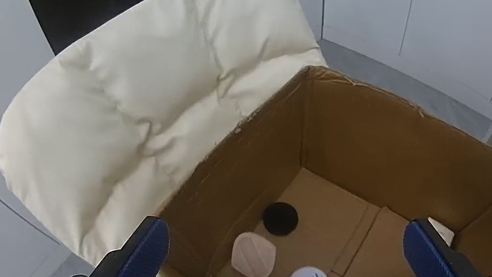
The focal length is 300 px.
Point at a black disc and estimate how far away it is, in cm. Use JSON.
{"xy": [280, 218], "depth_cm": 44.0}
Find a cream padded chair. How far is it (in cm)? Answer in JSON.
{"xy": [152, 91], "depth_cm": 35.9}
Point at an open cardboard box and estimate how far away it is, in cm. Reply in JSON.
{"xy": [389, 130], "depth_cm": 33.9}
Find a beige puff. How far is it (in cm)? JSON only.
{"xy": [252, 256], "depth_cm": 39.5}
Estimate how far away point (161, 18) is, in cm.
35.0
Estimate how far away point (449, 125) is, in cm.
28.6
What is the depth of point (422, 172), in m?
0.351
